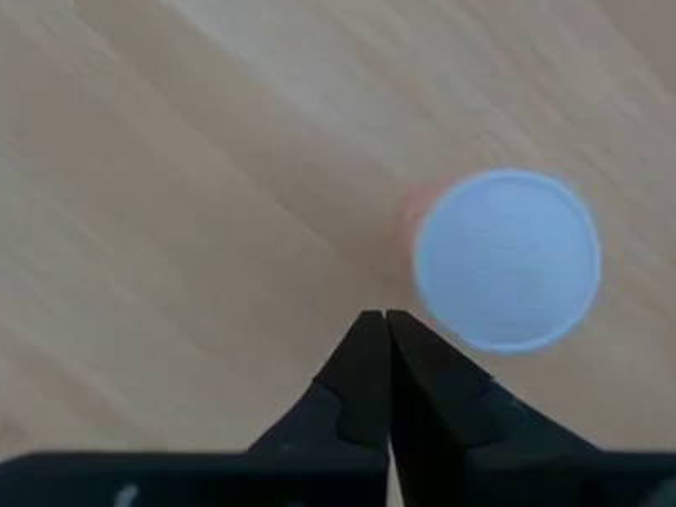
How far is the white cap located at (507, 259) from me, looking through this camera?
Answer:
About 7.7 cm.
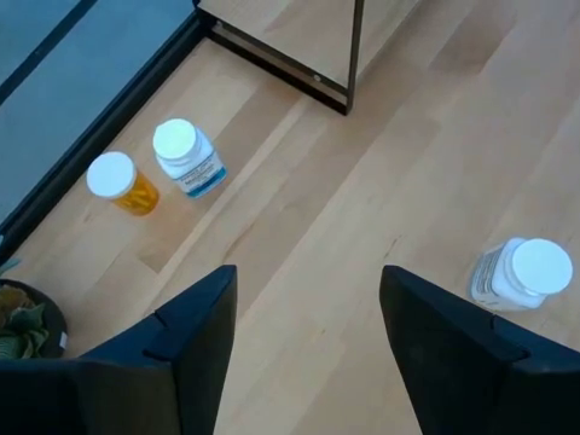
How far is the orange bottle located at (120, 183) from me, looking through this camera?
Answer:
About 34.4 cm.
